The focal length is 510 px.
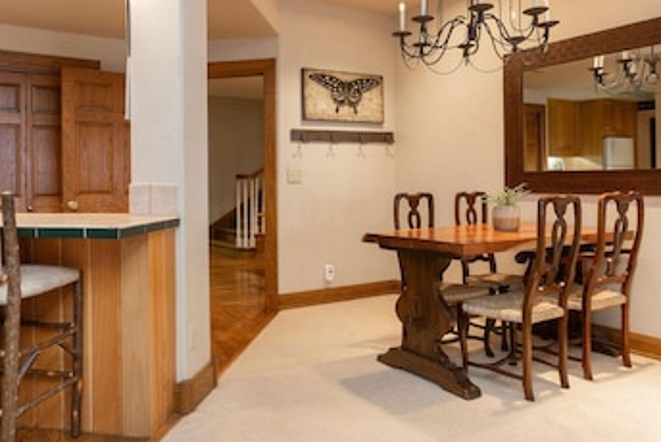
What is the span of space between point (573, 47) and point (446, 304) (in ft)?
6.83

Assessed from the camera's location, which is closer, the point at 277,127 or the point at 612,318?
the point at 612,318

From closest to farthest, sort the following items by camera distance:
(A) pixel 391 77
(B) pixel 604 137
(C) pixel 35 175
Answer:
1. (B) pixel 604 137
2. (C) pixel 35 175
3. (A) pixel 391 77

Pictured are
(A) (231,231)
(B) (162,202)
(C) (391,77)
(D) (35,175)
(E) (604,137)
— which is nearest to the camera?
(B) (162,202)

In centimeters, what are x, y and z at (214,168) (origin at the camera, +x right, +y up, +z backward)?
(-196, 90, -827)

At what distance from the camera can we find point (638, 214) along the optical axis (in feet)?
9.64

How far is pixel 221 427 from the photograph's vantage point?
224 centimetres

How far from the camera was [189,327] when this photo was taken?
94.8 inches

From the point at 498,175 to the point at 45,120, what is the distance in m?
3.80

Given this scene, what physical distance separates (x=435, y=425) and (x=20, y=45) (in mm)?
4280

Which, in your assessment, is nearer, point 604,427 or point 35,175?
point 604,427

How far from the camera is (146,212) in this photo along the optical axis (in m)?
2.30

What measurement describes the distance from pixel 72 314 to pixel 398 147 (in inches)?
136

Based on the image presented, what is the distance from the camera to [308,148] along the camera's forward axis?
171 inches

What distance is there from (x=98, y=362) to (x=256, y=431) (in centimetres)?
73

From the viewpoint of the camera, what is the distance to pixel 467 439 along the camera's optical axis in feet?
7.26

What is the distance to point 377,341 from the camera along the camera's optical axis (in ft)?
11.5

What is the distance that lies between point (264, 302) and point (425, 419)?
2269mm

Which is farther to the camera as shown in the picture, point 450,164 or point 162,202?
point 450,164

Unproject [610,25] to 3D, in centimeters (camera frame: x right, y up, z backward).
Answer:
(180, 129, -336)

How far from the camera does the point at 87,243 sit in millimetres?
2086

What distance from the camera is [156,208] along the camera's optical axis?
230 cm

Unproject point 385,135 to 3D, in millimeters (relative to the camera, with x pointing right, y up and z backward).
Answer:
(497, 829, -4809)
